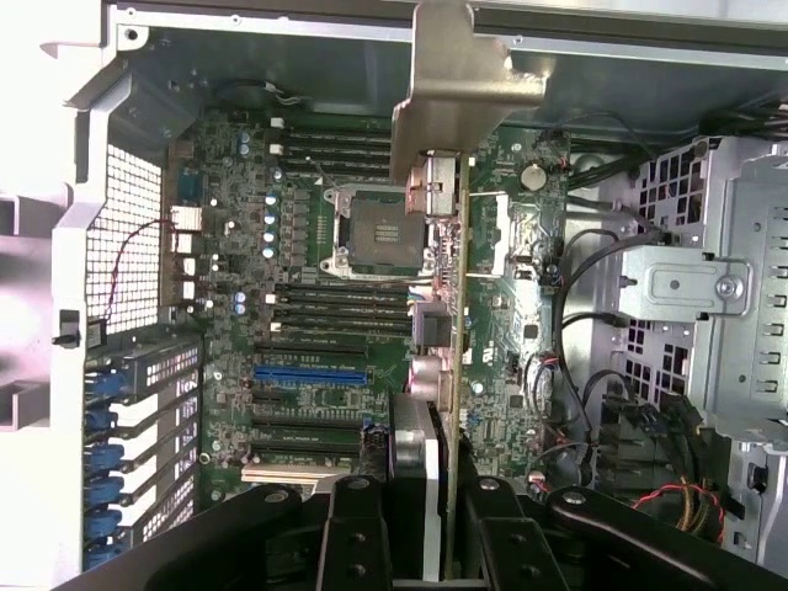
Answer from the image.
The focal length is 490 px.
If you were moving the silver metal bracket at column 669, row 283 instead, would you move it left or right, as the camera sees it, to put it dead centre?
left
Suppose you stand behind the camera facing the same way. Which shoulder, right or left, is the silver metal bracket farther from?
left
